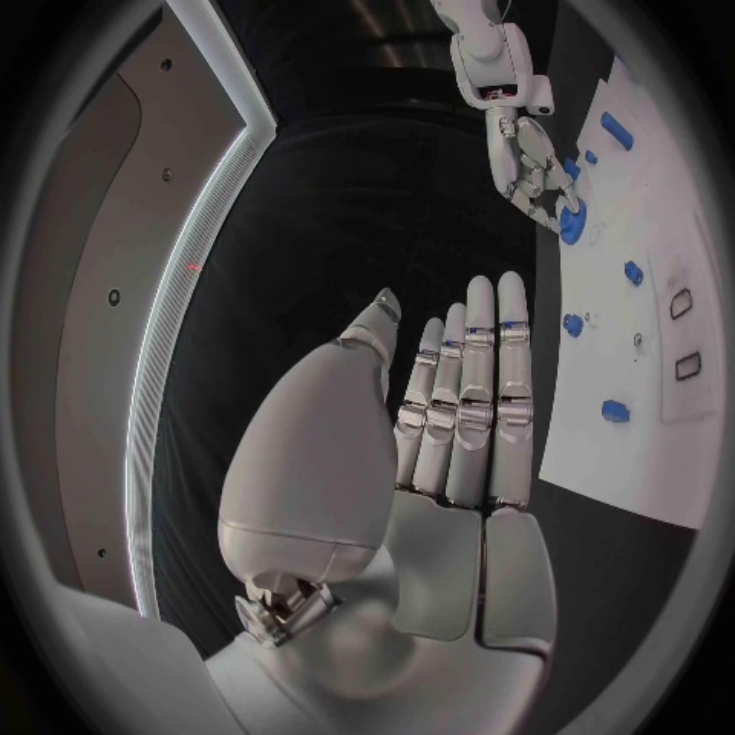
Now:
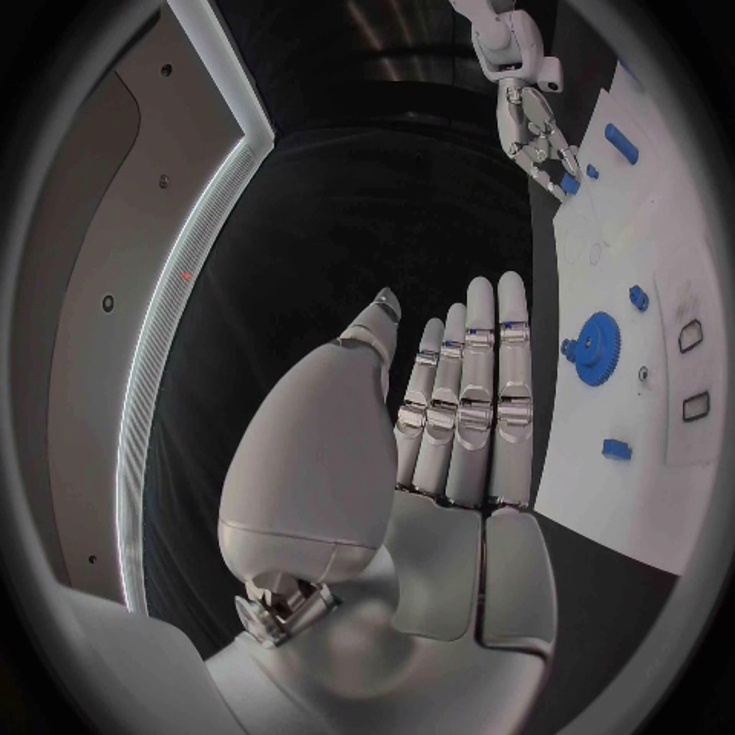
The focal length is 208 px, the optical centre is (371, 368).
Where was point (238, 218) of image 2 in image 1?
[242, 208]
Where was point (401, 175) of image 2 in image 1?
[406, 164]
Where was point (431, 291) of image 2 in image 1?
[436, 278]
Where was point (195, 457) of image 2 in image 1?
[203, 445]
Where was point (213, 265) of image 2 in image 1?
[218, 256]
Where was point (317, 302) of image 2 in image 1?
[325, 289]
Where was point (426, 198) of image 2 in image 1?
[431, 187]
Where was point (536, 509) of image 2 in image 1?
[541, 478]
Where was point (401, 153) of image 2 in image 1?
[406, 143]
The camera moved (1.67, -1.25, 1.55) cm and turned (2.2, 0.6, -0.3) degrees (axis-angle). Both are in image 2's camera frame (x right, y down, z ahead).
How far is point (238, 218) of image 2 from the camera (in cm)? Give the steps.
Match in image 1: (242, 208)
Lens distortion: too large to triangulate
Depth: about 96.4 cm
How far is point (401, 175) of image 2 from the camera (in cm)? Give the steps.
Match in image 1: (406, 164)
Lens distortion: too large to triangulate
Depth: about 75.4 cm
